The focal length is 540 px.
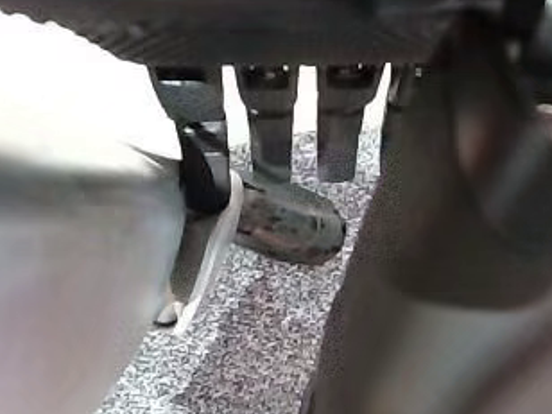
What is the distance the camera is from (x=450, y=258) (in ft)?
0.237

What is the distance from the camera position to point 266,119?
14.0 centimetres

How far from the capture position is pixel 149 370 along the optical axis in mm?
527

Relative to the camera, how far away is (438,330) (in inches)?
3.15

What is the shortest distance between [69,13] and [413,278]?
5.8 cm

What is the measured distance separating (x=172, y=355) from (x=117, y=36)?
49.0cm

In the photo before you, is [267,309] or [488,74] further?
[267,309]

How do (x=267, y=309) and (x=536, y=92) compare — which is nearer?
(x=536, y=92)

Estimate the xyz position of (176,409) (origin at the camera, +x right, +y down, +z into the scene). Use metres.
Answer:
(-0.093, 0.192, 0.528)

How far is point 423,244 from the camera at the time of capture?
0.251ft

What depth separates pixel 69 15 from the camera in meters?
0.067

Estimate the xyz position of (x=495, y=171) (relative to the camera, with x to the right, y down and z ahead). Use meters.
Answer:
(0.025, -0.004, 0.060)

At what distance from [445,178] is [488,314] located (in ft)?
0.067

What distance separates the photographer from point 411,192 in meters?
0.078

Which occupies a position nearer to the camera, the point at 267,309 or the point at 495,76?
the point at 495,76

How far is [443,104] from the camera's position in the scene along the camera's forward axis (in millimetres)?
65

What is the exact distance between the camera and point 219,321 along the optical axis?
532 mm

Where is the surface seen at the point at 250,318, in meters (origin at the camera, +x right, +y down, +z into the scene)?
(-0.024, 0.109, 0.533)

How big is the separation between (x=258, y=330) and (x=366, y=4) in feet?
1.615

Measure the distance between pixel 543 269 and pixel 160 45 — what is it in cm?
5.8
